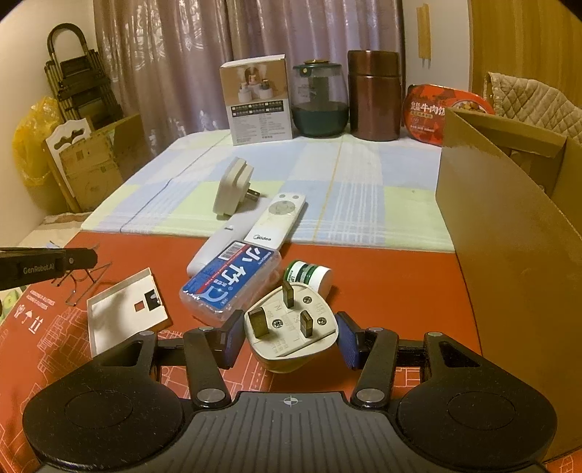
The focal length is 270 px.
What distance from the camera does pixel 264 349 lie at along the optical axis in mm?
120

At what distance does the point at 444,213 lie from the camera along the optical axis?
290 mm

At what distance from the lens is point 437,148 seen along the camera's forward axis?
46.8 cm

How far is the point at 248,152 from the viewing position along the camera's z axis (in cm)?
51.8

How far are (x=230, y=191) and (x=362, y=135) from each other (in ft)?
1.139

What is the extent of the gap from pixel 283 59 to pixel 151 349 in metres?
0.546

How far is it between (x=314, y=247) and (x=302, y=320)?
0.166 meters

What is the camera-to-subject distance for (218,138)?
61.8 centimetres

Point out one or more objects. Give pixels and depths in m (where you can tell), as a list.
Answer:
- wire stand [85, 284]
- night-light plug [232, 189]: 0.313 m
- blue-labelled clear box [229, 280]
- open cardboard box [509, 237]: 0.136 m
- white square panel [123, 309]: 0.240 m
- green-and-white jar [309, 277]

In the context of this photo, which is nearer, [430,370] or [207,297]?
[430,370]

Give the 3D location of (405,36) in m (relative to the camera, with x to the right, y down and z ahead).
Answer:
(0.553, -1.026, 0.907)

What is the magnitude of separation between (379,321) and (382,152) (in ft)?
1.200

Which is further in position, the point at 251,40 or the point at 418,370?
the point at 251,40

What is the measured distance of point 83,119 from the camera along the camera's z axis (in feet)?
3.541

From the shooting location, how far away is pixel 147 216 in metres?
0.378

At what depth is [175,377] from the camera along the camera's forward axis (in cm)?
18.1

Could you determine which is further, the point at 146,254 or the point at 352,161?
the point at 352,161

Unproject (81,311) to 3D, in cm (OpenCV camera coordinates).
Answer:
(-24.0, 6.8, 24.2)
